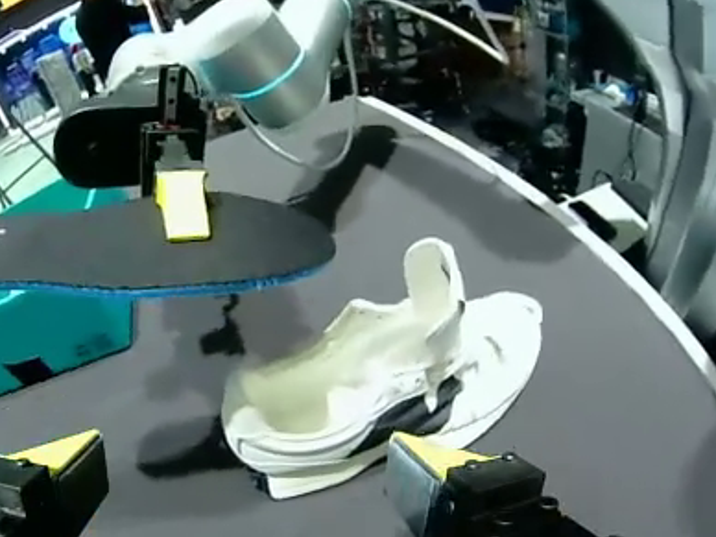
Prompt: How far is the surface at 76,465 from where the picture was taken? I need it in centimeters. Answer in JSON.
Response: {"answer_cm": 6.6}

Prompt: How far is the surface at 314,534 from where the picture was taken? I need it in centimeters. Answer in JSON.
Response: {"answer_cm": 25.9}

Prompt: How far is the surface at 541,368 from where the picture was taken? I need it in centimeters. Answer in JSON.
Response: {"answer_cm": 35.9}

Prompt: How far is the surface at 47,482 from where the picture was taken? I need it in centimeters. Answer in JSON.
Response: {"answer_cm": 5.1}

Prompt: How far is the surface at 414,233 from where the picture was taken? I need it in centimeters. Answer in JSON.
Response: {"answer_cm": 53.0}

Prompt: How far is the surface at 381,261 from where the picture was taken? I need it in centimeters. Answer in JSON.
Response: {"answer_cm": 49.5}

